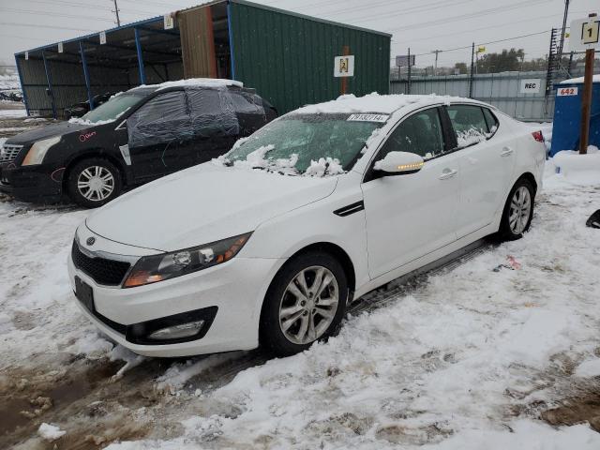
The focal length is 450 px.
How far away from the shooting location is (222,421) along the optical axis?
2.35 metres

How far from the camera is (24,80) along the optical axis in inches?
927

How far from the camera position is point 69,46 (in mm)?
20609

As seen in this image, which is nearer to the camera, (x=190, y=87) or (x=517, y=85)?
(x=190, y=87)

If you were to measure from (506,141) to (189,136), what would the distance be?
15.0 ft

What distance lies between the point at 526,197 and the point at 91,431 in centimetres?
438

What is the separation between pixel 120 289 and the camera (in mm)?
2500

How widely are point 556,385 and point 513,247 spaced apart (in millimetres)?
2256

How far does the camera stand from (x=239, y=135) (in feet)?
24.4

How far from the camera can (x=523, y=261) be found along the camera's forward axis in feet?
13.9

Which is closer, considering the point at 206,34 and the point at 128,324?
the point at 128,324

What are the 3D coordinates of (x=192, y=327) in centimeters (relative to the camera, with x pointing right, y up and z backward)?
(-59, -57, -250)

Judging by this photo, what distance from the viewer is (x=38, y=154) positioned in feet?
20.0

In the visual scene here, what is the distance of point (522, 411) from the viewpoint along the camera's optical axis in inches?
91.6

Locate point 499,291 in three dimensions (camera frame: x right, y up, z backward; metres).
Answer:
(1.61, -0.53, -3.66)

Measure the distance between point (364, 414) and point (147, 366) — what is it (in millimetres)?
1418

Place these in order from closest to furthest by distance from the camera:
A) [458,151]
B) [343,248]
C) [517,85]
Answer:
1. [343,248]
2. [458,151]
3. [517,85]

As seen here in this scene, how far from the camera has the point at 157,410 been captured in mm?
2475

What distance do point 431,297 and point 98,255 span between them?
243 cm

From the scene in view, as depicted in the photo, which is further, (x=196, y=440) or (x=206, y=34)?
(x=206, y=34)

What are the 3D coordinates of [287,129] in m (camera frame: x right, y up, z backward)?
(-0.11, 0.83, -3.95)

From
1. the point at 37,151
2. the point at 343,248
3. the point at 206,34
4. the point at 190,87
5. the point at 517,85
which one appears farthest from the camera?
the point at 517,85

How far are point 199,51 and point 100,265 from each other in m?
10.8
